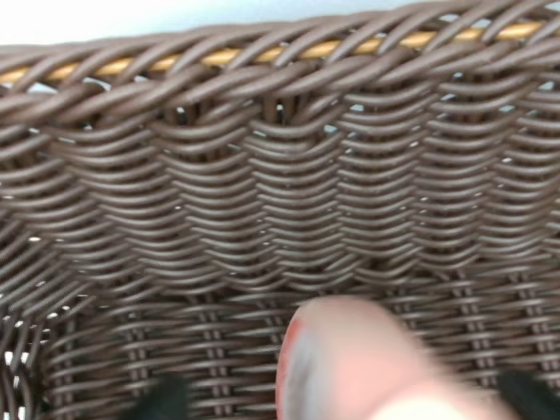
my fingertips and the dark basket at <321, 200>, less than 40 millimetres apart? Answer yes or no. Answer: No.
